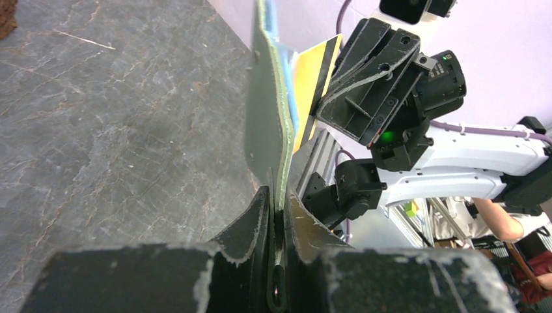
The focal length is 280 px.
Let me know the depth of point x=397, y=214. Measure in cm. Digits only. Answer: 87.4
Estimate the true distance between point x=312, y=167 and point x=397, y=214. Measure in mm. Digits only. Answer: 406
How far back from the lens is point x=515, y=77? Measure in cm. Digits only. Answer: 60.4
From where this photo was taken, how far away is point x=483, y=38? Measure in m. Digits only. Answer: 0.576
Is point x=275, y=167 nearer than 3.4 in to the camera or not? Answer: no
